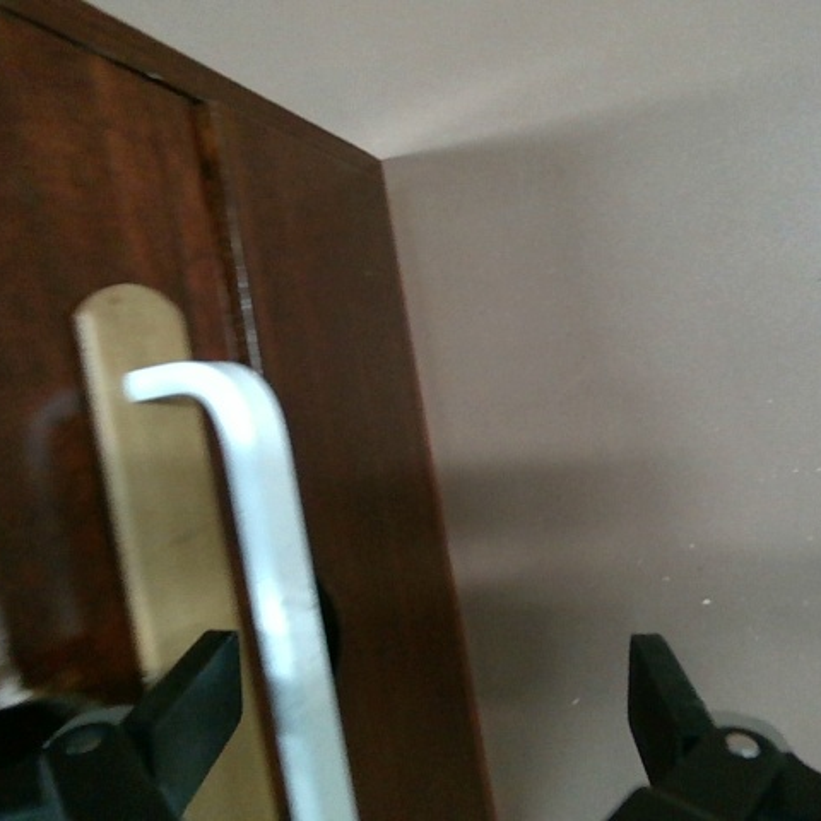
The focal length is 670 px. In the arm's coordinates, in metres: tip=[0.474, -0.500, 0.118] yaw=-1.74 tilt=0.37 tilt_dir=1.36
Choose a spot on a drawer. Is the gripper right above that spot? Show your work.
Drawer: at (79, 342)
Spot straight below the gripper: (560, 542)
Gap right in the image ≈ -0.063 m
Gap up in the image ≈ 0.080 m
Image right, in the arm's axes = (cos(yaw), sin(yaw)) = (cos(-1.74), sin(-1.74)) = (-0.168, -0.986)
Image up, in the arm's axes = (-sin(yaw), cos(yaw)) = (0.986, -0.168)
Move = gap right × image right + gap up × image up = -0.063 × (-0.168, -0.986) + 0.080 × (0.986, -0.168) = (0.089, 0.049) m
New position = tip + move = (0.474, -0.500) + (0.089, 0.049) = (0.563, -0.451) m
Distance to move = √(0.089² + 0.049²) = 0.102 m
Lined up (within 0.02 m)? 0.102 ≥ 0.02, so no
